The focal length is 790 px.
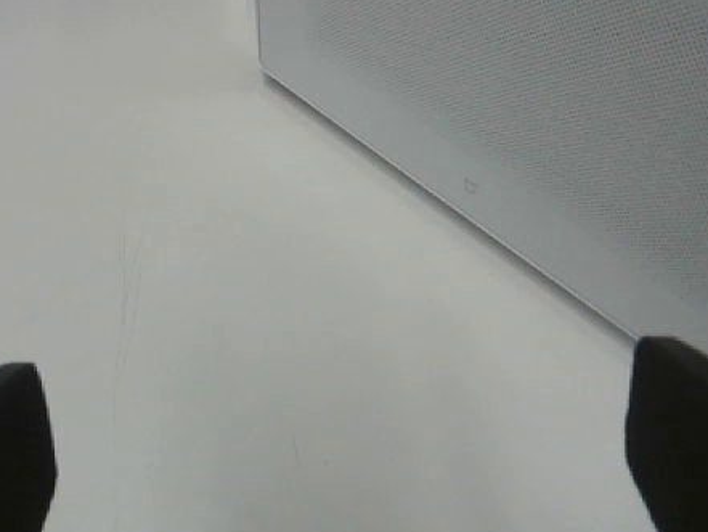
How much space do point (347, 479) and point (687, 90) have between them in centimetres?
22.3

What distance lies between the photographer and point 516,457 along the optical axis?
0.388 metres

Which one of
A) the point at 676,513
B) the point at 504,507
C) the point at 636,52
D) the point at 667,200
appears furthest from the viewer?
the point at 504,507

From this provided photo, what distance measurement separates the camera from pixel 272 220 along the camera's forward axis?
18.26 inches

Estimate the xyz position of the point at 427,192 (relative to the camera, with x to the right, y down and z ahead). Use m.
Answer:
(0.045, -0.045, 0.485)

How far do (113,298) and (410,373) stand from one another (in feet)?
0.534

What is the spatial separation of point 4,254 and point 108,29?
7.97 inches

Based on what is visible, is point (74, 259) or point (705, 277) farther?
point (74, 259)

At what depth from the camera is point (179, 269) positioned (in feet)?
1.440

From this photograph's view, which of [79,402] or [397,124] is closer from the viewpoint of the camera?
[79,402]

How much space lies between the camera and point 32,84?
519 millimetres

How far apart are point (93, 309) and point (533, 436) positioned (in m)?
0.234

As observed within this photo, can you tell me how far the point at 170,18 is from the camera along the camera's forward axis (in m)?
0.569

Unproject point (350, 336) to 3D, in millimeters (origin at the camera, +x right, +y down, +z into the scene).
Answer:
(-2, 37, 420)

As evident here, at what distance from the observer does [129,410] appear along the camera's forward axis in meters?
0.388

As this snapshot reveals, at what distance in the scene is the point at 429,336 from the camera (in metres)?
0.424

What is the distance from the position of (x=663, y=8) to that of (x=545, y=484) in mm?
217

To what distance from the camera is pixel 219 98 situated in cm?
52.3

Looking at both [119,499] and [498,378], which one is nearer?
[119,499]

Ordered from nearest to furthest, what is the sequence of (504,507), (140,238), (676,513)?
(676,513) < (504,507) < (140,238)

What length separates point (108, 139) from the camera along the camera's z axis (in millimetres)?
495

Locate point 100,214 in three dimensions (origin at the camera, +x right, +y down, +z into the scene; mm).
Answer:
(-147, -30, 458)

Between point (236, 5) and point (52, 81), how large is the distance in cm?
14.8
